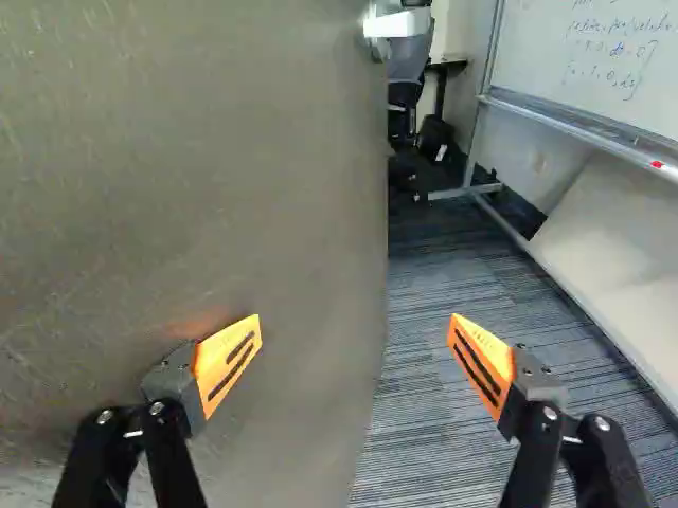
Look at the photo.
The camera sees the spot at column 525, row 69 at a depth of 1.093 metres.
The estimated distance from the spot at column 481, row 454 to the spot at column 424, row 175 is 2.005 metres.
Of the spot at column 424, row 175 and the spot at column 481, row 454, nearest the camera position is the spot at column 481, row 454.
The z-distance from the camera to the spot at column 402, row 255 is 1.471 metres.
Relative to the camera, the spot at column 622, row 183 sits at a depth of 0.919 metres.
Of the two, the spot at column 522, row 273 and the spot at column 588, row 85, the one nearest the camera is the spot at column 588, row 85.
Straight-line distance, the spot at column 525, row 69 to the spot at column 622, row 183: 0.637 metres.
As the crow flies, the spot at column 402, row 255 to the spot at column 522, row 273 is 0.617 metres.
